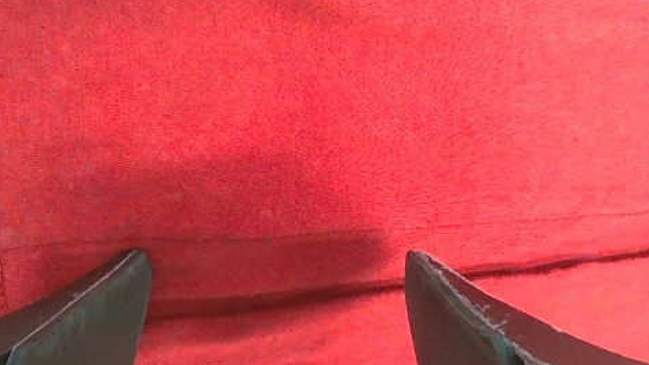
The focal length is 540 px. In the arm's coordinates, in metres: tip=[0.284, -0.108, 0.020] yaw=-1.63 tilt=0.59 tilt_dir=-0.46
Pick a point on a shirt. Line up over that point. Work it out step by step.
Shirt: at (310, 46)
Spot straight below the gripper: (271, 257)
Gap right in the image ≈ 0.013 m
Gap up in the image ≈ 0.057 m
Image right, in the arm's axes = (cos(yaw), sin(yaw)) = (cos(-1.63), sin(-1.63)) = (-0.059, -0.998)
Image up, in the arm's axes = (-sin(yaw), cos(yaw)) = (0.998, -0.059)
Move = gap right × image right + gap up × image up = 0.013 × (-0.059, -0.998) + 0.057 × (0.998, -0.059) = (0.056, -0.016) m
New position = tip + move = (0.284, -0.108) + (0.056, -0.016) = (0.340, -0.124) m
Distance to move = √(0.056² + (-0.016)²) = 0.058 m
Lined up to begin with (within 0.02 m)? 0.058 ≥ 0.02, so no
